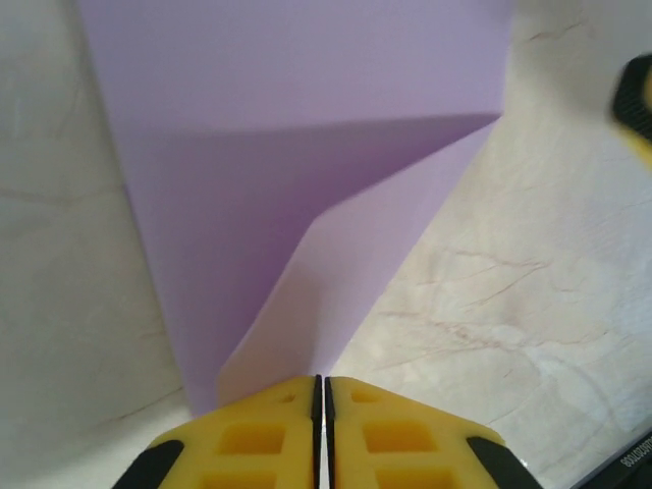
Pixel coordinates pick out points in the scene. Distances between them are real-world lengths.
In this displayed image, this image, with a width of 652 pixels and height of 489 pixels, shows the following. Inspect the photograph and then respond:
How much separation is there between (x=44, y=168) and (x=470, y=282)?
0.124 metres

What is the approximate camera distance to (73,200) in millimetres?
73

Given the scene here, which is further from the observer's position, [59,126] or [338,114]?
[338,114]

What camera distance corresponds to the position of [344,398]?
3.00 inches

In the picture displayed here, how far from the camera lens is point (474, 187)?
125mm

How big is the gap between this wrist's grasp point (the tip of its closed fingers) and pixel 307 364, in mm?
18

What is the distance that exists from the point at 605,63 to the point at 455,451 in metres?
0.150

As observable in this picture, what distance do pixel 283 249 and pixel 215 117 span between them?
1.33 inches

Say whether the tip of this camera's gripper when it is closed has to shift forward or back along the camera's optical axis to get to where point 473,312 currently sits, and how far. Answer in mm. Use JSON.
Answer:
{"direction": "forward", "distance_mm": 50}

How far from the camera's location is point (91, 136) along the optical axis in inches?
2.81

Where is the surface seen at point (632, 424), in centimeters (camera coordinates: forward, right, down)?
(26.8, 21.1, 12.1)

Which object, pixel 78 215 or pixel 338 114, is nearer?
pixel 78 215

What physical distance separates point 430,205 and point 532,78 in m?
0.053

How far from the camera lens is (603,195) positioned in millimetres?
166

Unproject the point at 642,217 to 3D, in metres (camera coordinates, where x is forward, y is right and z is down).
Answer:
(0.190, 0.154, -0.014)

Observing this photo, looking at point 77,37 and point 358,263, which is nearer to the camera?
point 77,37

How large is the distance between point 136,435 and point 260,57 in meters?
0.089

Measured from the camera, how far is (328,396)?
0.082 metres

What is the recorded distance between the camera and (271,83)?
84 millimetres

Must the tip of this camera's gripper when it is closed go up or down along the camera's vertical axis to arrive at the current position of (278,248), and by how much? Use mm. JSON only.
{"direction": "up", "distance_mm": 35}

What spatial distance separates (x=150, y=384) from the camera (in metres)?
0.090

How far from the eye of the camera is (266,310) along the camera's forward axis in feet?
0.326

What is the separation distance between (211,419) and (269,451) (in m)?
0.012

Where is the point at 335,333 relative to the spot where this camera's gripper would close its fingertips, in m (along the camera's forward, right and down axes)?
(0.020, 0.004, -0.011)

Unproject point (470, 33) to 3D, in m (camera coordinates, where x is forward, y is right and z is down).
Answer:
(0.107, 0.041, -0.058)
